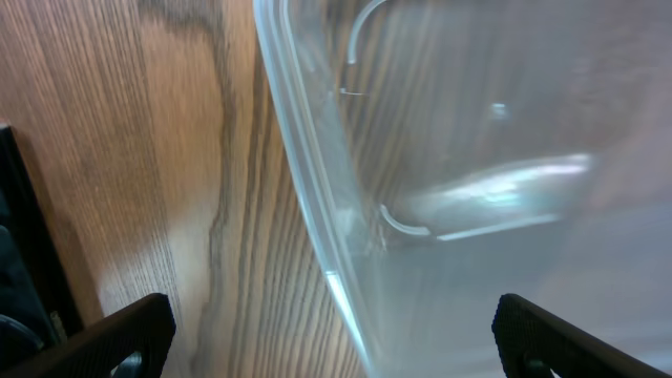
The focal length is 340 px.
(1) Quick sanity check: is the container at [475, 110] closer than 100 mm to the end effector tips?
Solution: nope
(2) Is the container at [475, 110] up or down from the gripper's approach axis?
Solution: up
